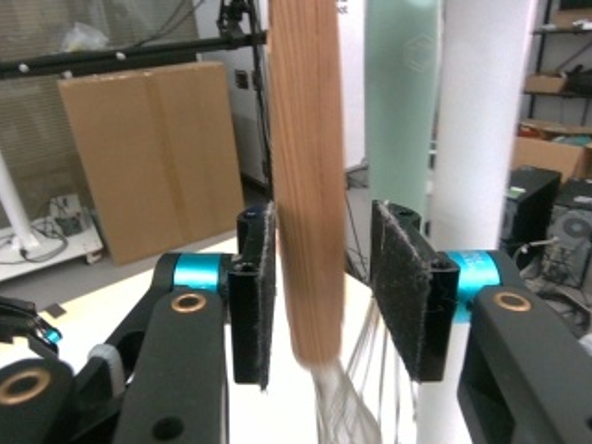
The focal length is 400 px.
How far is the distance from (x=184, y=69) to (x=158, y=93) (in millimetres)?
165

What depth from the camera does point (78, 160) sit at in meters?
2.345

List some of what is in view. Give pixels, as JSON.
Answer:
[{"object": "hanging wooden handle", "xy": [308, 176]}]

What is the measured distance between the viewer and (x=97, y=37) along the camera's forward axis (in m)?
2.099

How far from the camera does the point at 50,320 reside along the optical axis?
64.4 cm

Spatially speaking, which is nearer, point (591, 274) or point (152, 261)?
point (591, 274)

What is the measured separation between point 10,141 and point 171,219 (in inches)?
39.71

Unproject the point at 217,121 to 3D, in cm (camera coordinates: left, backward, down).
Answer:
(39.6, -200.6, -50.6)

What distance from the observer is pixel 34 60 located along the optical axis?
1028 mm

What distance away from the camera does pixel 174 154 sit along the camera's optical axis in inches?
76.64

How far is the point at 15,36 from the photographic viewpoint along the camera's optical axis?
6.389 feet

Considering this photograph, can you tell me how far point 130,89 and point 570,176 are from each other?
7.460 feet

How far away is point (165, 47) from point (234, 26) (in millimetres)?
232

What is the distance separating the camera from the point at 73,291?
1822mm

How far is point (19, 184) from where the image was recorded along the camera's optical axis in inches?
87.19

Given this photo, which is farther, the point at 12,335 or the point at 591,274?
the point at 591,274

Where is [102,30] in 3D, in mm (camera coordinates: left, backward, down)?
(1059, -2151, -1049)
